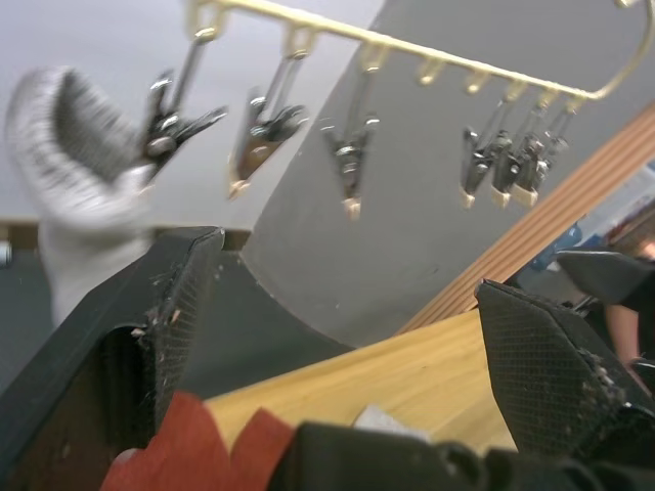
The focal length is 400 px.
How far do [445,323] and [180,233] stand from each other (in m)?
0.481

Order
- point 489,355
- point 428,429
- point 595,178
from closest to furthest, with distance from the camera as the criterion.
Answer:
point 489,355 → point 428,429 → point 595,178

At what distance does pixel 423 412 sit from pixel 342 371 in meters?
0.091

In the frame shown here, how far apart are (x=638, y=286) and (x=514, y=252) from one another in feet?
2.437

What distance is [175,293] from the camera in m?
0.068

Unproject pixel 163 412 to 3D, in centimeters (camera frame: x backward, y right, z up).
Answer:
(-7.1, -2.9, -2.9)

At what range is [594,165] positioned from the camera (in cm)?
74.0

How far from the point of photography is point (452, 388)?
1.458ft

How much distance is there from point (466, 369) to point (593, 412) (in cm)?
43.9

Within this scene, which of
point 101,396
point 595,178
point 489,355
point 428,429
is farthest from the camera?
point 595,178

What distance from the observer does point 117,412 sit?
6.3cm

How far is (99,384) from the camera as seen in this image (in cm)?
5.8

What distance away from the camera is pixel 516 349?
0.084m

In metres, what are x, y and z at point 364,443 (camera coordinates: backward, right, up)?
(-0.044, 0.004, -0.022)

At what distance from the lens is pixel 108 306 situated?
63 millimetres

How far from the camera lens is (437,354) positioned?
47.7 centimetres

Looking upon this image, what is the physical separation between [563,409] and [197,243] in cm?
7.4

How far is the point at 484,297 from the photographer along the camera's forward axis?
10.0 cm

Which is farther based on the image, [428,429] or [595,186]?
[595,186]

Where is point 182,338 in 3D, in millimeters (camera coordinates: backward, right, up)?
(-73, -26, -17)

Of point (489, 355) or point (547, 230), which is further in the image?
point (547, 230)

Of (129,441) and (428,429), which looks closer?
(129,441)

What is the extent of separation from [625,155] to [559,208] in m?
0.145
